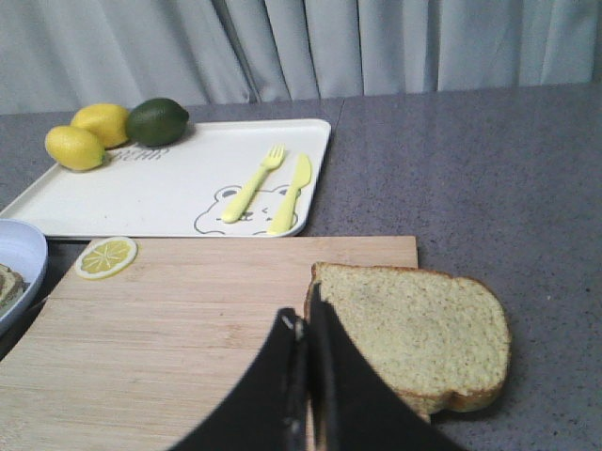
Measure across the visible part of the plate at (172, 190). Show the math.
Physical span ≈ 37.7 cm
Edge pixels: (27, 188), (317, 177)
Span in the image = √((317 − 27)² + (188 − 177)²) = 290 px
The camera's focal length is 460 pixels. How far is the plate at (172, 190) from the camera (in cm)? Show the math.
Depth = focal length × physical span / span in the image = 460 × 37.7 / 290 = 59.8 cm
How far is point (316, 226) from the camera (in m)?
0.48
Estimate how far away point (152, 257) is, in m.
0.45
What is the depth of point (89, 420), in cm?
31.8
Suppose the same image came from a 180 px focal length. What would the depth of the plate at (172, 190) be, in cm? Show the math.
Depth = focal length × physical span / span in the image = 180 × 37.7 / 290 = 23.4 cm
